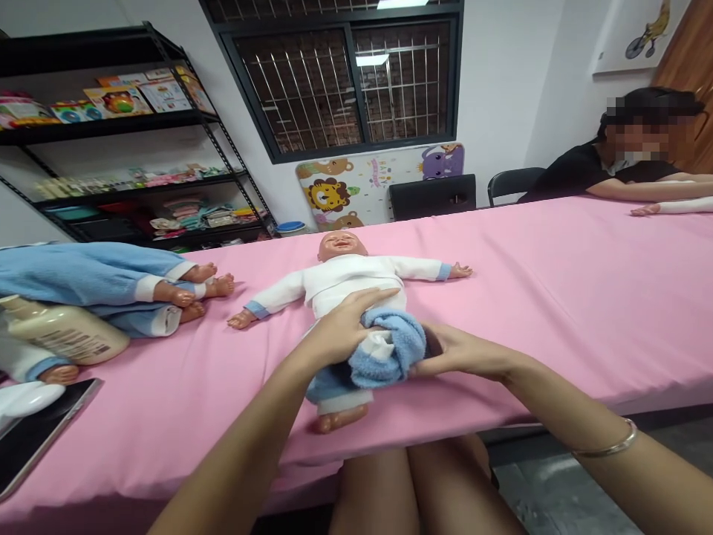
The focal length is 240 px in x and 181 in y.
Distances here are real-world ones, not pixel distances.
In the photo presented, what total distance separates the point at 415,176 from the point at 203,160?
1819mm

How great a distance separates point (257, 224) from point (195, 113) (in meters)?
0.996

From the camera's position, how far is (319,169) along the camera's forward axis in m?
2.014

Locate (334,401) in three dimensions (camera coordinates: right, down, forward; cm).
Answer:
(-2.1, 18.8, 25.5)

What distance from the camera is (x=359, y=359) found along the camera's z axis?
8.76 inches

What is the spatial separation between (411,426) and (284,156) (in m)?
2.390

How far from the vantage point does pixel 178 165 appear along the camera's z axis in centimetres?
208.5

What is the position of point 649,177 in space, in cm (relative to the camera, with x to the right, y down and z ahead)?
(118.1, -48.0, 85.2)

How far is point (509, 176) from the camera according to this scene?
4.253 feet

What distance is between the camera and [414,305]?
429 millimetres

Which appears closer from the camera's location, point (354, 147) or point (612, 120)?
point (612, 120)

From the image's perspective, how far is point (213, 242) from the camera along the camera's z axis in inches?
95.12

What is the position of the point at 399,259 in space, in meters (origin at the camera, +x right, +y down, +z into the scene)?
(0.093, -0.022, 0.498)

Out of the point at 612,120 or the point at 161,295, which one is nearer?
the point at 161,295

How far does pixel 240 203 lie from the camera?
230.7 centimetres

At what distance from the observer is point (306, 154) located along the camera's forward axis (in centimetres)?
199.8

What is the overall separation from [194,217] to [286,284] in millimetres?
2304

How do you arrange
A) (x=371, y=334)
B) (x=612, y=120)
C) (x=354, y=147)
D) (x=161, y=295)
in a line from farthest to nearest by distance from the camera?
(x=354, y=147), (x=612, y=120), (x=161, y=295), (x=371, y=334)

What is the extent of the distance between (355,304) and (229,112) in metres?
2.513

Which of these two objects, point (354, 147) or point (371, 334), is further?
point (354, 147)

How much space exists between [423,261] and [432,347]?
261mm

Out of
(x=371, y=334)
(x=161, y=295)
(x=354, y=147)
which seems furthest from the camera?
(x=354, y=147)

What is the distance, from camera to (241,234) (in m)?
2.294
